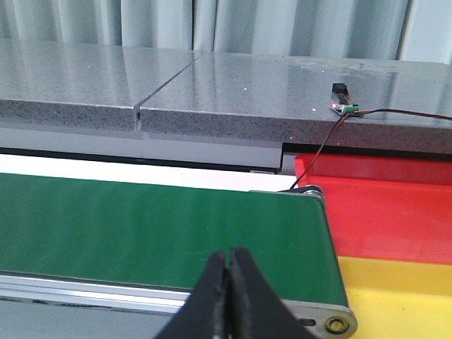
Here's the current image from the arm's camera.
Question: Give me the side offset to the green conveyor belt at <48, 226>, measured from the fingertips.
Answer: 15.6 cm to the left

Question: Need depth of the green conveyor belt at <48, 226> from the camera.
Answer: About 32.8 cm

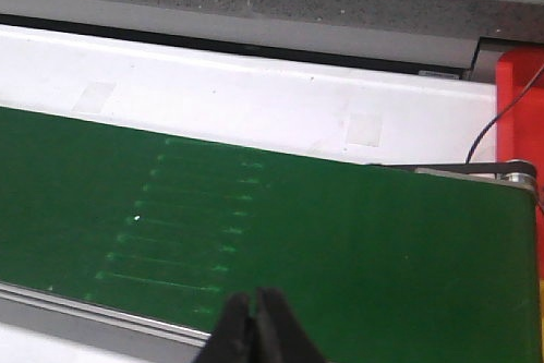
Question: Give me the side offset to the green conveyor belt at <403, 270>, measured from the fingertips.
Answer: 8.9 cm to the right

Question: Need depth of the green conveyor belt at <403, 270> from the camera.
Answer: About 32.5 cm

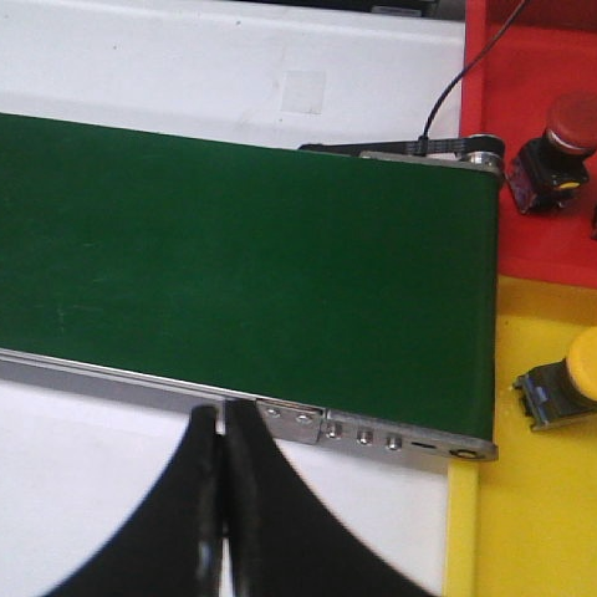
Question: Give me the side offset to the red button at <583, 118>, measured from the fingertips.
Answer: 19.7 cm to the right

Question: Need depth of the red button at <583, 118> from the camera.
Answer: About 34.2 cm

